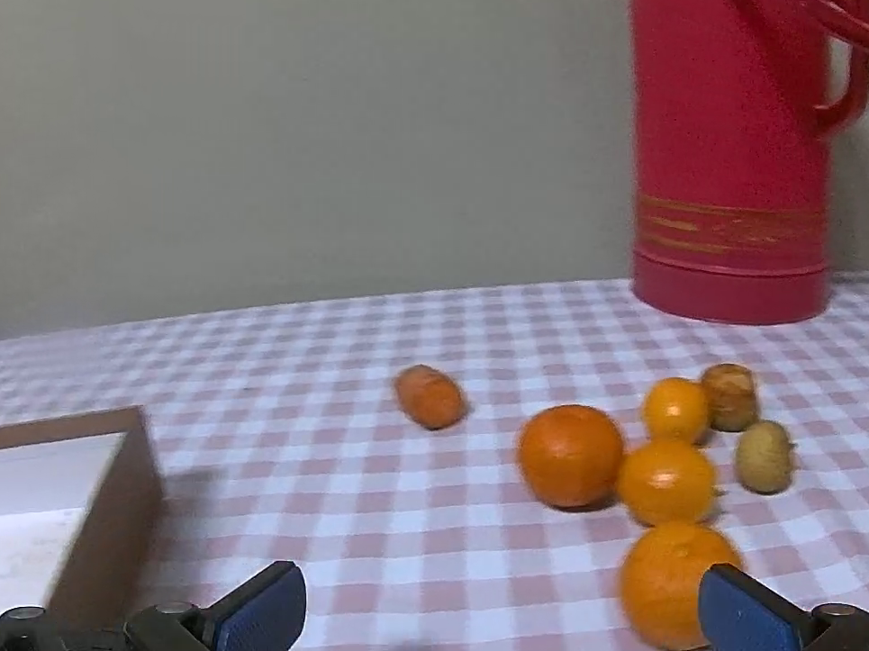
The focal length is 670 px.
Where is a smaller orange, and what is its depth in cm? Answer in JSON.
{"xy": [666, 483], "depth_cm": 22.9}
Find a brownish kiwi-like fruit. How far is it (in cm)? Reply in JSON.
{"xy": [764, 456], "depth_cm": 24.6}
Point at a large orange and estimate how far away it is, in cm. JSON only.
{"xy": [569, 456], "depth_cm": 24.2}
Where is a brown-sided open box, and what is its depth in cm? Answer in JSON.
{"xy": [115, 497], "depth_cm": 21.4}
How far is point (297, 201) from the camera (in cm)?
52.5
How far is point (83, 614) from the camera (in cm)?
16.8
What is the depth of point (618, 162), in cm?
51.9
